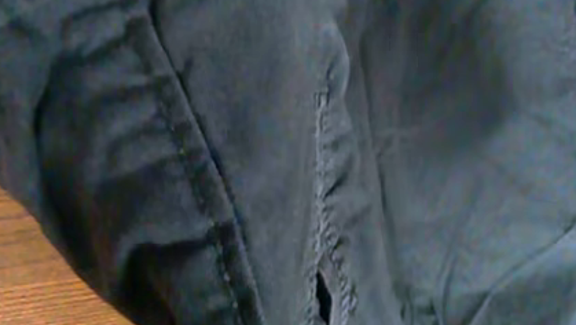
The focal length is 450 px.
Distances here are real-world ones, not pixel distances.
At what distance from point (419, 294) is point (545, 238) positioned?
117mm

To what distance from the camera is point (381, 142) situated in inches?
11.09

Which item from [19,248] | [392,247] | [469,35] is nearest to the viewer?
[19,248]

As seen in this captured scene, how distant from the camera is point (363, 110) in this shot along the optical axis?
0.267m

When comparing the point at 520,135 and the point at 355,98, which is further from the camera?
the point at 520,135

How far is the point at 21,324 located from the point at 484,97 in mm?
304

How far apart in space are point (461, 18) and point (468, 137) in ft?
0.255

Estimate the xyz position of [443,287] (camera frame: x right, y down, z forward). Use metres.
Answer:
(0.105, 0.085, 0.308)

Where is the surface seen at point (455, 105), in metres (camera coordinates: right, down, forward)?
(0.110, -0.037, 0.306)

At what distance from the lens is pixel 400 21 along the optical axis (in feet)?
0.934

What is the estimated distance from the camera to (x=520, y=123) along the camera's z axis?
12.88 inches

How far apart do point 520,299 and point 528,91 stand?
5.82 inches

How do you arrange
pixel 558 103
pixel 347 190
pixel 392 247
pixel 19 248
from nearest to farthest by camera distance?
1. pixel 19 248
2. pixel 347 190
3. pixel 392 247
4. pixel 558 103

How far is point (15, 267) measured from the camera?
18.3 centimetres

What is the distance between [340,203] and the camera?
25.2 centimetres

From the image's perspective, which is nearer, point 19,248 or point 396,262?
point 19,248

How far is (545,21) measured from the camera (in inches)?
13.38

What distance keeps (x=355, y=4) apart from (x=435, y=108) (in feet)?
0.286

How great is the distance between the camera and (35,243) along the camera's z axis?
0.612 feet

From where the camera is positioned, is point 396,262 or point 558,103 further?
point 558,103

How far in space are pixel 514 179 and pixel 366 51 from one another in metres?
0.151

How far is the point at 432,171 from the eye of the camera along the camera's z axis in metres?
0.303

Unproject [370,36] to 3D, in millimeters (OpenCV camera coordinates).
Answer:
(48, -74, 273)
